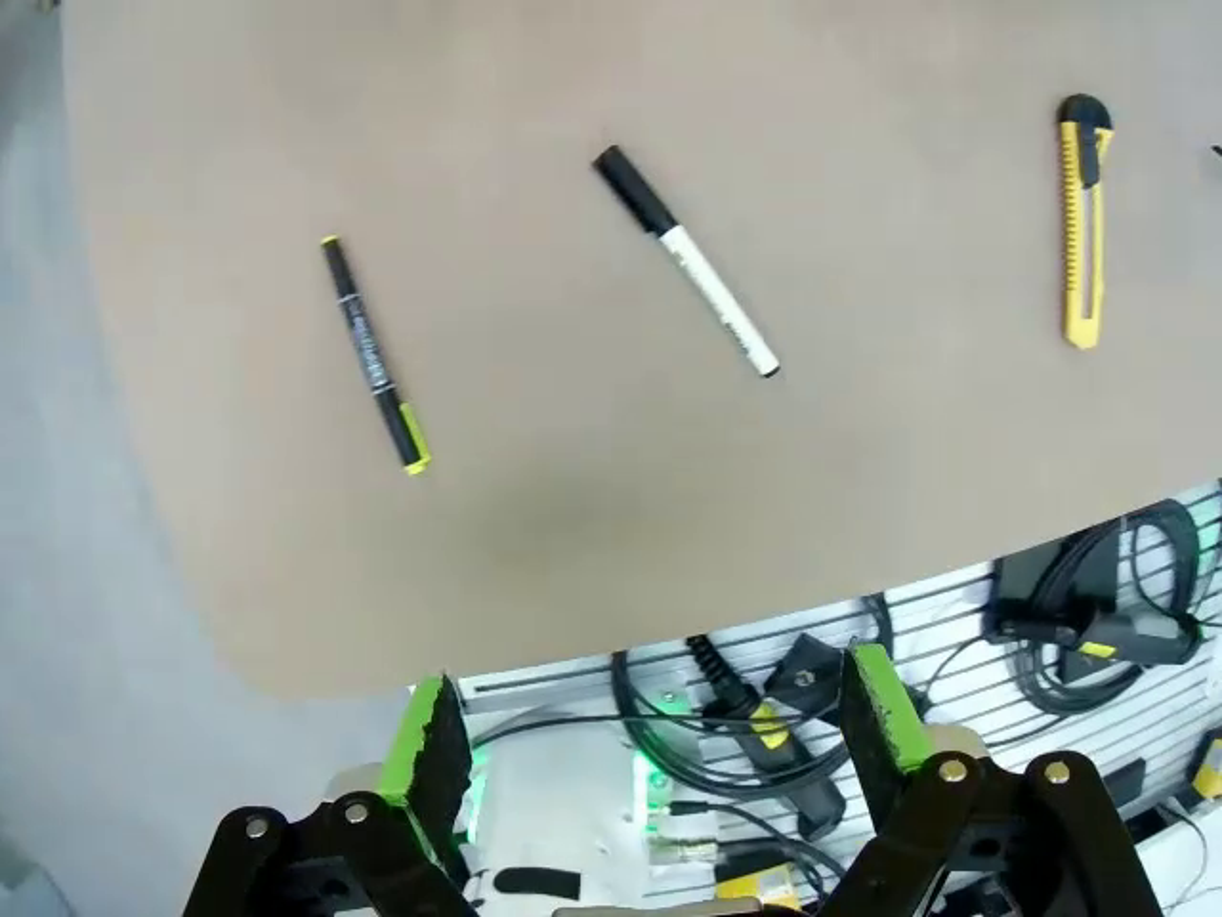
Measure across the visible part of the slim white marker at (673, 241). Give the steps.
Physical size ≈ 13.8 cm
Edges: (603, 153), (778, 371)
Apparent size = √((778 - 603)² + (371 - 153)²) = 280 px
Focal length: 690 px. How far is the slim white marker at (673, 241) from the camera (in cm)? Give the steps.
Distance = focal length × physical size / apparent size = 690 × 13.8 / 280 = 34.0 cm
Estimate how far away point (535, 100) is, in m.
0.31
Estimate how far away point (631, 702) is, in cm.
53.5
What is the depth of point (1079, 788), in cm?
7.5
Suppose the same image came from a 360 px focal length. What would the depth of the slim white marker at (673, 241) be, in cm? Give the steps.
Distance = focal length × physical size / apparent size = 360 × 13.8 / 280 = 17.7 cm
